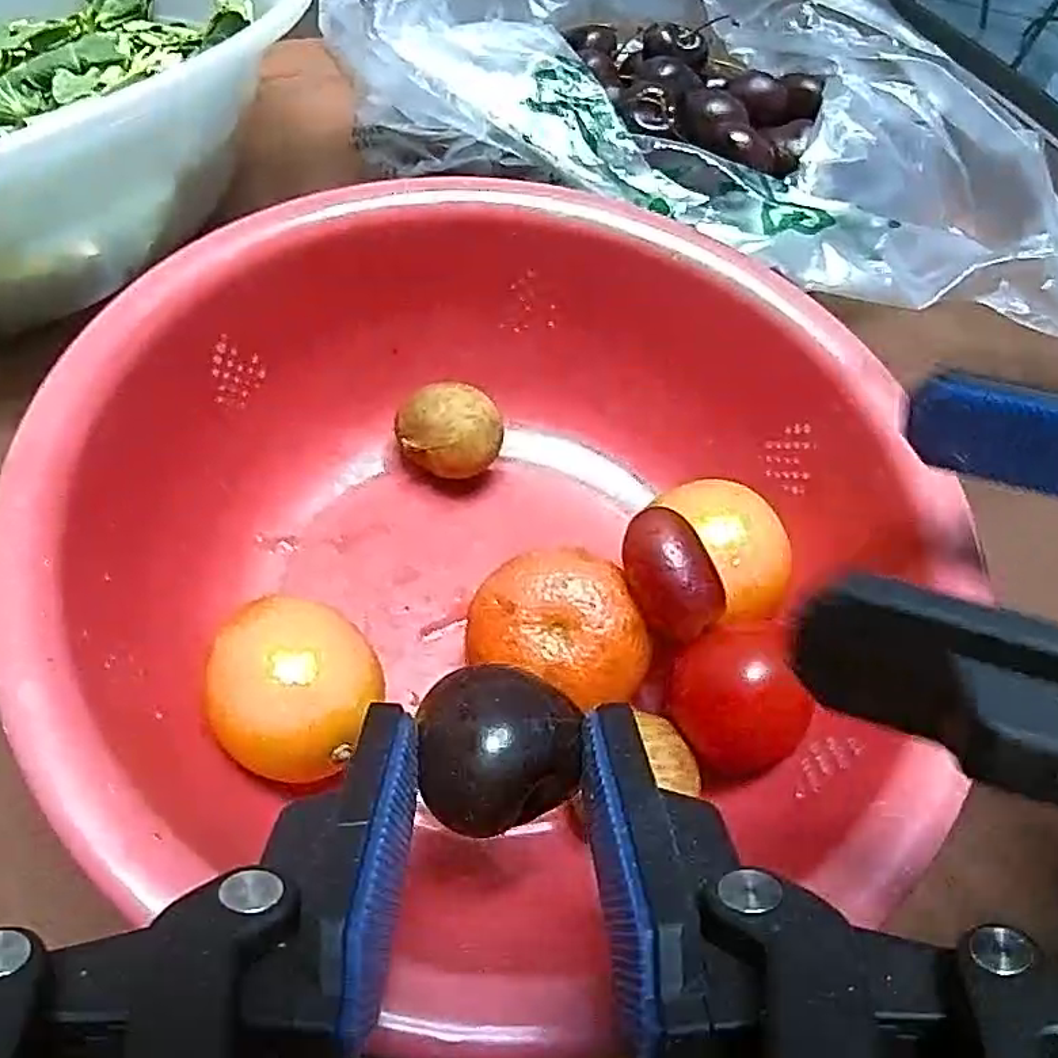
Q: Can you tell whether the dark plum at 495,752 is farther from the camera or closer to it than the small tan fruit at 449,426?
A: closer
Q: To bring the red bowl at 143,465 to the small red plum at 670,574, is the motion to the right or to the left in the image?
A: right
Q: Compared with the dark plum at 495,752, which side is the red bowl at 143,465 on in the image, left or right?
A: left
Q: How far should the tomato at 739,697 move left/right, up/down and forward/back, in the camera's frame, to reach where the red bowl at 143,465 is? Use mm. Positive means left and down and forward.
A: [125, -47, 11]
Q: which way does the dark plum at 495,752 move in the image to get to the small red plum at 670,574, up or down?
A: up
